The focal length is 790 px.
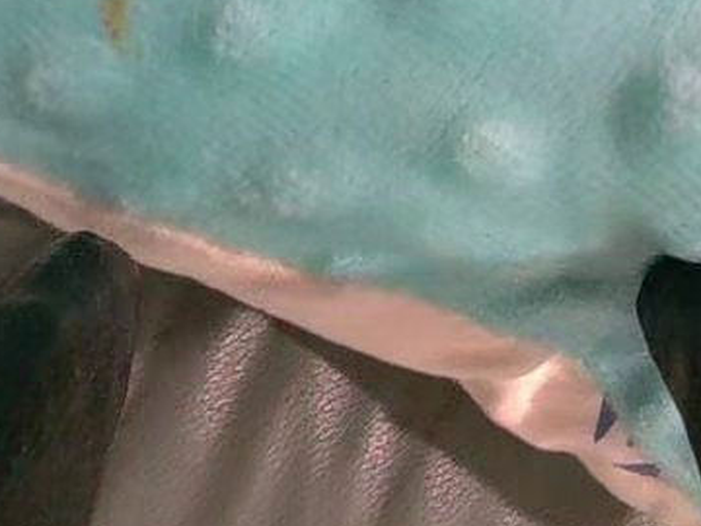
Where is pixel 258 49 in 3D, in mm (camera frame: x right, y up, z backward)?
(-9, 21, -78)

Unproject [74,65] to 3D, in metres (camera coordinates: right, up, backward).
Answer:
(-0.029, 0.021, -0.082)

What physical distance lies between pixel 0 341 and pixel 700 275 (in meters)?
0.074

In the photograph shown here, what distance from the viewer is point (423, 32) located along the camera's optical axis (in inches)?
3.03

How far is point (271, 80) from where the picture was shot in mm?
81

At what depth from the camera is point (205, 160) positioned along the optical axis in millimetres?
89

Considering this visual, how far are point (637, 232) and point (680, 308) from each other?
0.038ft

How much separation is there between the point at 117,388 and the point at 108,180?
25 mm

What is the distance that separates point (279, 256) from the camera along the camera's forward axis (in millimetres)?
101

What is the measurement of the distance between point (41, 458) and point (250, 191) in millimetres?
36

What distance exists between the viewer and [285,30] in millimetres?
77

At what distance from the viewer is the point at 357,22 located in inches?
3.03

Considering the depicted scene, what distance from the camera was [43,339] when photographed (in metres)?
0.074

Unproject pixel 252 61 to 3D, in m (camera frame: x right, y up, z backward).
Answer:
(-0.010, 0.020, -0.079)

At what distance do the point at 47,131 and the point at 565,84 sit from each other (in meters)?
0.058

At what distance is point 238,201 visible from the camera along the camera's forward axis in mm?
93

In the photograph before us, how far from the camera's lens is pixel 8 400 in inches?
2.66

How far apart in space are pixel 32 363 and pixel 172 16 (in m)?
0.036
